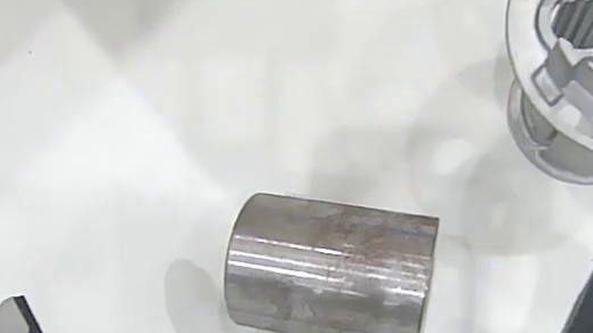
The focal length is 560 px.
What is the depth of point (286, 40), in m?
0.178
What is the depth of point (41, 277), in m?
0.194
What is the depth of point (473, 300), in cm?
16.3
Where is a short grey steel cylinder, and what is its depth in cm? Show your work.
Pixel: (307, 269)
Opposite edges: (228, 253), (429, 289)
Size in the image = sqrt((429 - 228)^2 + (289 - 253)^2) = 204 px
Physical size ≈ 5.0 cm
Distance = focal length * physical size / size in the image = 560 * 5.0 / 204 = 13.7 cm
